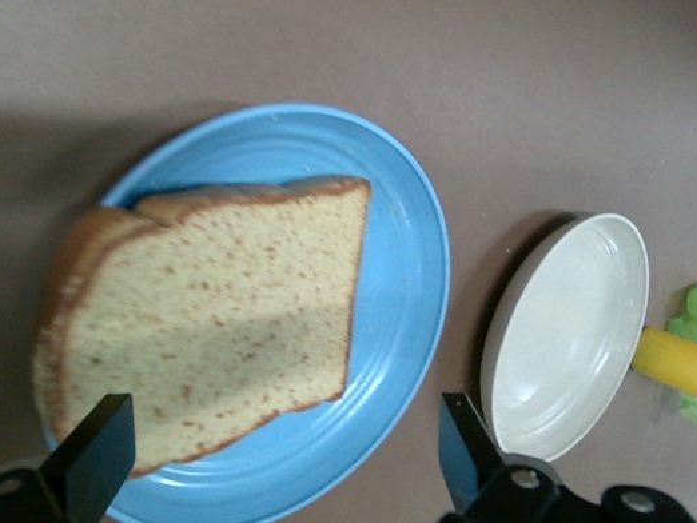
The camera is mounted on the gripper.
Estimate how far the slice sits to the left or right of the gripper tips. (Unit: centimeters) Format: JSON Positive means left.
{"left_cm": 3}
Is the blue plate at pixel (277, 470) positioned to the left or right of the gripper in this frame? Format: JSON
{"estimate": "left"}
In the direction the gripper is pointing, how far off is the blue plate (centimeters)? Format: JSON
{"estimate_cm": 9}
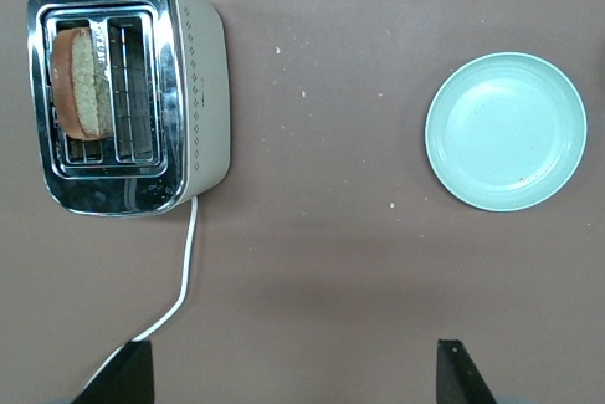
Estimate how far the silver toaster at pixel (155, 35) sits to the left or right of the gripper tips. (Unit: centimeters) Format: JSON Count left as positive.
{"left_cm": 15}
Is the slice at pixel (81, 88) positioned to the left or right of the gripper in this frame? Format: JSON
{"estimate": "left"}
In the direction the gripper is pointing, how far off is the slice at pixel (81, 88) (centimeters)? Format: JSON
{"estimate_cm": 28}
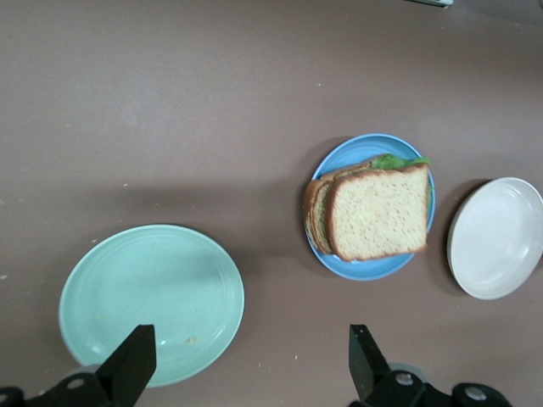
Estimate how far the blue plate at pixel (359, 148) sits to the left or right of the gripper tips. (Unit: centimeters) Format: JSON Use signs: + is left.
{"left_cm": -12}
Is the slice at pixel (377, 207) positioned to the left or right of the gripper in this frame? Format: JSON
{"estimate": "right"}
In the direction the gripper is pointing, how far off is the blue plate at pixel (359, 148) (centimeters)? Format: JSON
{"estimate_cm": 28}
